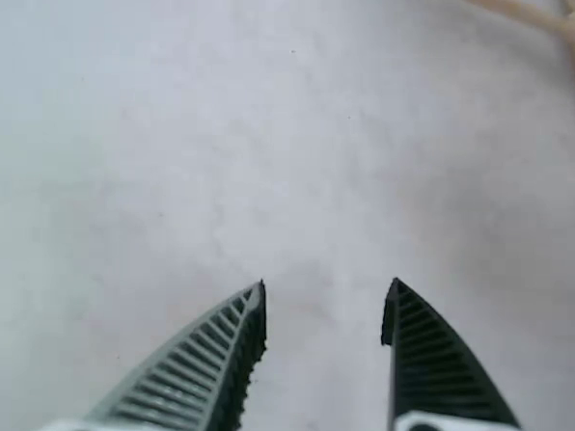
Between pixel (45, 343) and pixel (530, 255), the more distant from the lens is pixel (45, 343).
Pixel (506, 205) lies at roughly 15.1 cm from the camera.
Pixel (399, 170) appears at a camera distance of 16.1 cm.
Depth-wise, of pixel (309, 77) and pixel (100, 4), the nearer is pixel (309, 77).
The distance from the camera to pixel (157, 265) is 18.0 cm.
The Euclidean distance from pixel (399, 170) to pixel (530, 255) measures 5.2 cm.
